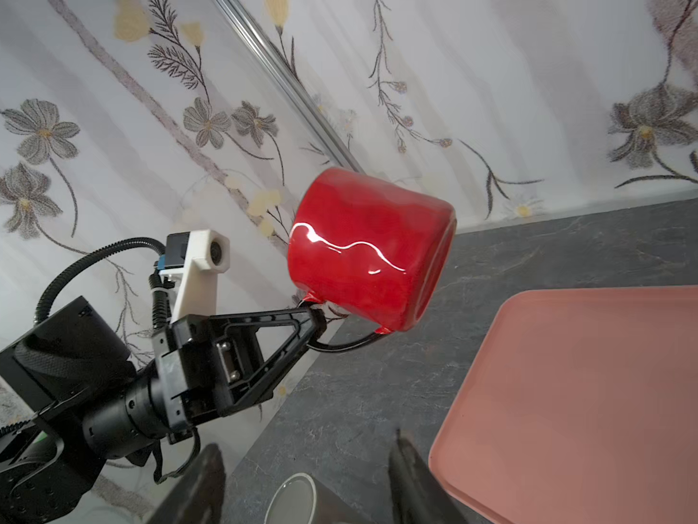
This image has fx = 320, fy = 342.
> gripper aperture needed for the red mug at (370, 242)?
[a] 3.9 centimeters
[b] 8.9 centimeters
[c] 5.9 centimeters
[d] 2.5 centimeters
b
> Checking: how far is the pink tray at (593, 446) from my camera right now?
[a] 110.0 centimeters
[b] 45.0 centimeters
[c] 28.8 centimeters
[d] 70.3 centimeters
c
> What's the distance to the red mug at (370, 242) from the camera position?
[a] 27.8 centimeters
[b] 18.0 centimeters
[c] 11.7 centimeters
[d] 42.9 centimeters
b
